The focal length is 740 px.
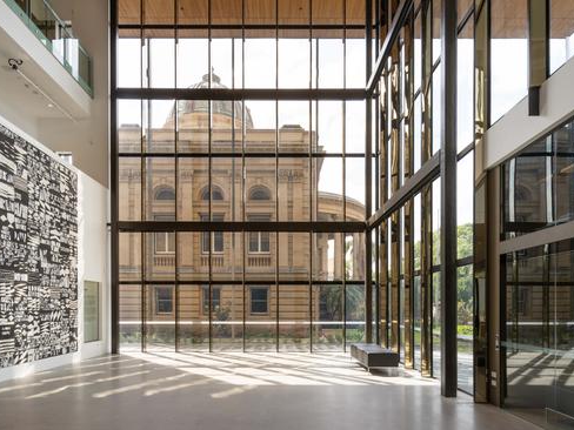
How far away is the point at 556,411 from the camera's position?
25.8 feet

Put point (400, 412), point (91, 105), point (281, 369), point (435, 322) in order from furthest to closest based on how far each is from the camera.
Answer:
1. point (91, 105)
2. point (281, 369)
3. point (435, 322)
4. point (400, 412)

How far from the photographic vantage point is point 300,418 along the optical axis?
375 inches

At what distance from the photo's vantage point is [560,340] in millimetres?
7906

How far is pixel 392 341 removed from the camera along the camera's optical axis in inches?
695

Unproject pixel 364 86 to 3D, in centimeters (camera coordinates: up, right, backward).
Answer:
(381, 228, -2181)

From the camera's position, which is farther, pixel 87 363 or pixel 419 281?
pixel 87 363

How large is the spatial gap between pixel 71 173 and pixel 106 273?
3.95 meters

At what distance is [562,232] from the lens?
793 centimetres

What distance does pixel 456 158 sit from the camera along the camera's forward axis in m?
12.0

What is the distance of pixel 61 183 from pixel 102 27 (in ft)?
20.0

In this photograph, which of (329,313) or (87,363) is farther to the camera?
(329,313)

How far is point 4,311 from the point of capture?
1393 centimetres

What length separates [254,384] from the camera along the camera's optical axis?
13.2 metres

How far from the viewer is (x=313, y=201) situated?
21.7 meters

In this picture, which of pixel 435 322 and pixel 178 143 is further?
pixel 178 143

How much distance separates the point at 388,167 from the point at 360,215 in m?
3.13

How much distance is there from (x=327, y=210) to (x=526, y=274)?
12636mm

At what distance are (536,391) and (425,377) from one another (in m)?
5.17

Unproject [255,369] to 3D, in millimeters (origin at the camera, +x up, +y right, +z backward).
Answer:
(-3365, -678, -16070)

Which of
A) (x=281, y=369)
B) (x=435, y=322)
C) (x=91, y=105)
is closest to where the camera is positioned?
(x=435, y=322)

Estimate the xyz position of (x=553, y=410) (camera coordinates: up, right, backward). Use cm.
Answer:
(-212, 289, -797)

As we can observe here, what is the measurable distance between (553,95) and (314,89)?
45.2 ft
